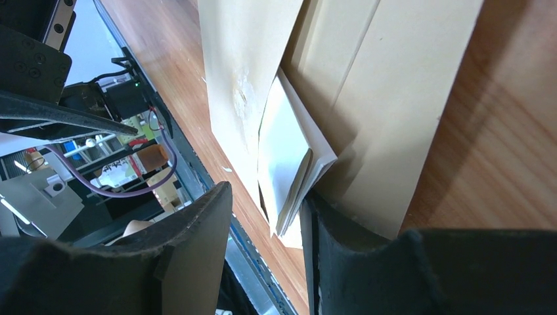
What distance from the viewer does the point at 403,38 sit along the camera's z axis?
0.067 meters

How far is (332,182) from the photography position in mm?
114

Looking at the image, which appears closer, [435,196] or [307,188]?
[435,196]

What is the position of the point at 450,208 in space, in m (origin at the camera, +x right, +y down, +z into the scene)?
(0.051, 0.015, 0.081)

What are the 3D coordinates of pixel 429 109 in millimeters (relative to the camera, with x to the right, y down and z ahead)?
(39, -11, 70)

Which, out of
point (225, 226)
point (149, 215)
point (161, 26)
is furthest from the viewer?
point (149, 215)

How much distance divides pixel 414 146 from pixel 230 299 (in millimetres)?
1229

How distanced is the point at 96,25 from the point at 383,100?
32.53 inches

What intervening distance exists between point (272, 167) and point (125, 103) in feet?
1.509

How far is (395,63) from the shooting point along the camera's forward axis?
7.2 cm

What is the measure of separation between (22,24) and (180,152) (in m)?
0.351

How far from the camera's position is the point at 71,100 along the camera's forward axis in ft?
1.455

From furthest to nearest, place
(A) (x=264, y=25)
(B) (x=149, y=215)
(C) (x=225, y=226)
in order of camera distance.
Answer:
(B) (x=149, y=215), (C) (x=225, y=226), (A) (x=264, y=25)

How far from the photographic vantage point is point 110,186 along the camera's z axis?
0.852m

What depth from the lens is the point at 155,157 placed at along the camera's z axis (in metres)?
0.912

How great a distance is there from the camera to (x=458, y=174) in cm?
7.4

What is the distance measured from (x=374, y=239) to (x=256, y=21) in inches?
3.57

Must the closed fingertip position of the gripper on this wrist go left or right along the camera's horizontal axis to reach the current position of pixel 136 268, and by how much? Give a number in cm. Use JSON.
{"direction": "left", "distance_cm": 1.8}

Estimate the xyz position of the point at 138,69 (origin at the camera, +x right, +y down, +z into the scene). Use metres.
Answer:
(-0.248, -0.156, 0.508)

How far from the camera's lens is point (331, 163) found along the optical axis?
0.102 m

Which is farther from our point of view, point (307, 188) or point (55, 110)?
point (55, 110)

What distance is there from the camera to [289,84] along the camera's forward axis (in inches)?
4.42

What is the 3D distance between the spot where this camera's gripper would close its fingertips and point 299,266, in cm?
12.2

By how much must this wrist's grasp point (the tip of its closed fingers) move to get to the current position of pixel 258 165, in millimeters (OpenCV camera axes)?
(-4, -13, 8)

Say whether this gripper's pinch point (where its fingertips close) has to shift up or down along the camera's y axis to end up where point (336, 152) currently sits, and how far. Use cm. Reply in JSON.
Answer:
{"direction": "up", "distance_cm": 1.9}

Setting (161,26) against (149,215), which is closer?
(161,26)

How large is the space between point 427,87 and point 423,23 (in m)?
0.015
